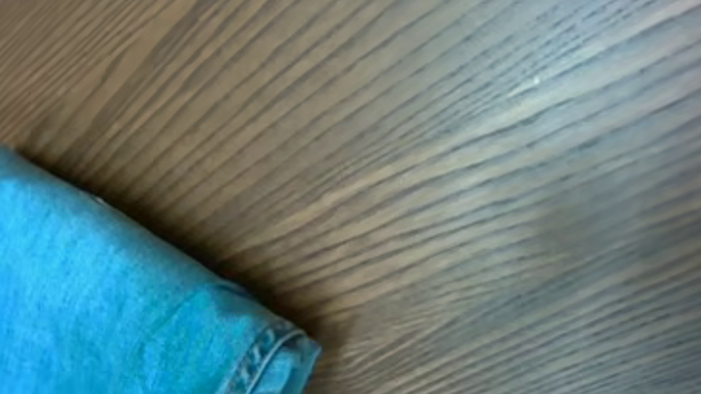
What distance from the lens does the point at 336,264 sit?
0.290 meters

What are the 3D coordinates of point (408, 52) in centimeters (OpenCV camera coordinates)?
(2.4, -6.1, 26.6)

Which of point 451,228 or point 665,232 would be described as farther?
point 451,228

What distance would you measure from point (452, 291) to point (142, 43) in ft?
0.661

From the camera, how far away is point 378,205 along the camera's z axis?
10.99 inches

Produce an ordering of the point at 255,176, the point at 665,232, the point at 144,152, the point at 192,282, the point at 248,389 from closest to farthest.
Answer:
the point at 665,232 → the point at 248,389 → the point at 192,282 → the point at 255,176 → the point at 144,152

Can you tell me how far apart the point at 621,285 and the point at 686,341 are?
3.0 cm

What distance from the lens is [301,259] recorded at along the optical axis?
29.8 cm

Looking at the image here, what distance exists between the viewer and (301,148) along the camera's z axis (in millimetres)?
291

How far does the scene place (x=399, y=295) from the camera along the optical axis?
0.280m

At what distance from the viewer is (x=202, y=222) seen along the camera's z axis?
0.319 metres

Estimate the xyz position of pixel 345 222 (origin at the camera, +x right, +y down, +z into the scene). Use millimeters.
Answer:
(-2, 12, 286)

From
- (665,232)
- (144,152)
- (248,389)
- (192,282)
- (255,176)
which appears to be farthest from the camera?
(144,152)

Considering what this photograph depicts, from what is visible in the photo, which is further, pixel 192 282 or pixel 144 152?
pixel 144 152

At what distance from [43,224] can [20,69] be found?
0.113 m

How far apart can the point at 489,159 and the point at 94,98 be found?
217mm

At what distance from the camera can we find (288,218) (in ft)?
0.979

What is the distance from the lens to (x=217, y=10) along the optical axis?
0.301 metres

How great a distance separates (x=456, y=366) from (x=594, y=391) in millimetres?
57

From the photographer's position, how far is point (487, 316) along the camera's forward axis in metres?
0.264

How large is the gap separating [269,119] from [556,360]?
167 mm

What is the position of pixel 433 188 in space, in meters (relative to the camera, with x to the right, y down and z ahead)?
(0.035, -0.003, 0.268)

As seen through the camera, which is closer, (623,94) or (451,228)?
(623,94)
